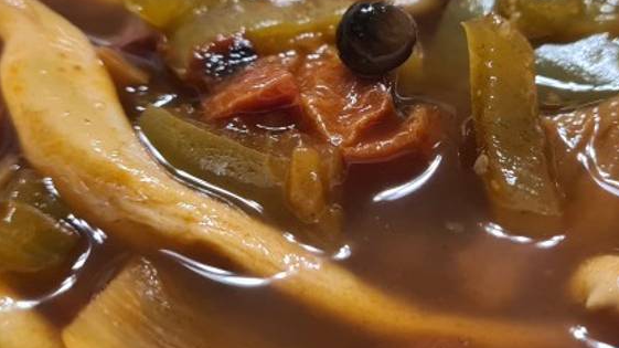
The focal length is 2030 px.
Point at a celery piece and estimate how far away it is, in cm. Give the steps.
Position in the image: (509, 126)
Endpoints: (488, 13), (530, 232)
Span in pixels = √((530 − 488)² + (232 − 13)²) = 223 px
True span ≈ 2.1 cm
Depth = focal length × true span ÷ span in pixels = 2030 × 2.1 ÷ 223 = 19.1 cm
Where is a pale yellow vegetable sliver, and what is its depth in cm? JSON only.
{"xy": [159, 200], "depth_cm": 19.2}
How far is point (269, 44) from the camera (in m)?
0.21
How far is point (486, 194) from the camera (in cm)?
19.8
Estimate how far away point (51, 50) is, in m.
0.20
